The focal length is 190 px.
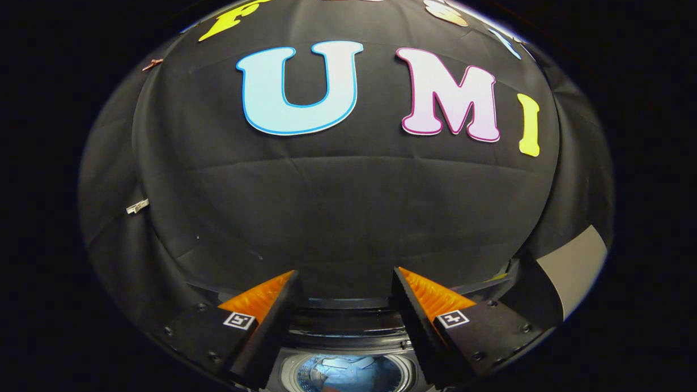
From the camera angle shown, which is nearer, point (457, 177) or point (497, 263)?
point (457, 177)

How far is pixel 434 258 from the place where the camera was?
2.319 ft

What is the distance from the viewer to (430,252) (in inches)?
27.21

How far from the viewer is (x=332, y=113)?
1.452ft

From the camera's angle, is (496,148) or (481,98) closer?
(481,98)

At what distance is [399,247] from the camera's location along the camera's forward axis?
2.183ft

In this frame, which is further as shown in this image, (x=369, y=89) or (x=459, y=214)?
(x=459, y=214)

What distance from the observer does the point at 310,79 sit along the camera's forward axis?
38.9 cm

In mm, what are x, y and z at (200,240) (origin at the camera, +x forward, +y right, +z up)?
(595, -648, -212)

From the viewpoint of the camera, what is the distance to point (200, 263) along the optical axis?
616 mm

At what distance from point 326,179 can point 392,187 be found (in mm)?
202

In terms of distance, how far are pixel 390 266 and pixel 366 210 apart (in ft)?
1.086

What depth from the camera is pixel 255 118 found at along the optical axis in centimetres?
42.8

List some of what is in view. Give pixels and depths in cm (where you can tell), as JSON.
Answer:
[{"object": "small white clip", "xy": [136, 206]}, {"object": "black cloth wall", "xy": [344, 208], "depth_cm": 57.8}, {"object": "washing machine", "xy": [348, 327]}, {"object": "grey panel", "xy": [574, 268]}]

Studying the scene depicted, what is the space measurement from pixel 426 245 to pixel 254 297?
2.301 feet

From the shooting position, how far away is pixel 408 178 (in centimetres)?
54.4

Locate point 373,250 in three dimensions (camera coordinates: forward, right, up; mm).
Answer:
(662, 92, -234)

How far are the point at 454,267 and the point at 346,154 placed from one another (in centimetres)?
80.3
